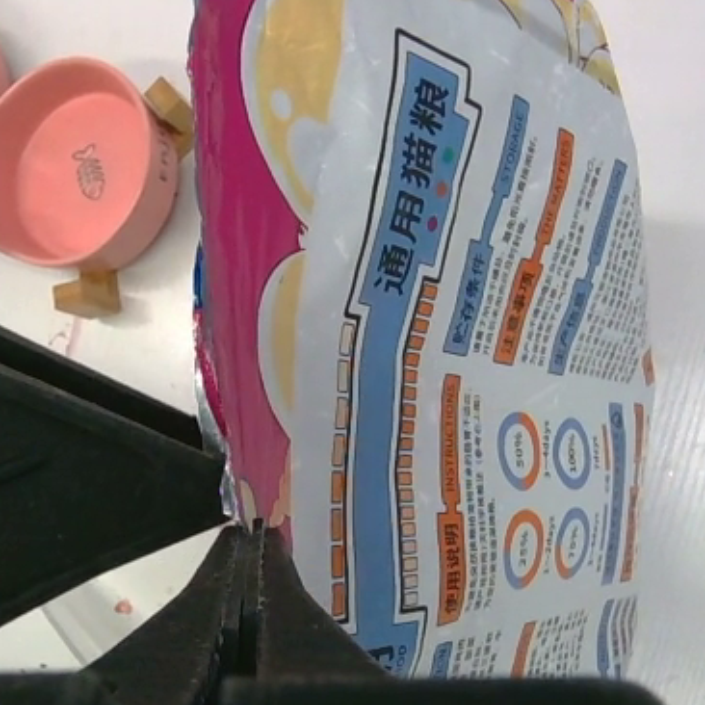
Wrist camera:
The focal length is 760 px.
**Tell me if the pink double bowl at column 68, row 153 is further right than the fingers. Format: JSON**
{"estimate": false}

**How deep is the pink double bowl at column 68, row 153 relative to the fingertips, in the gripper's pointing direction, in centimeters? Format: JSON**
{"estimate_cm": 38.2}

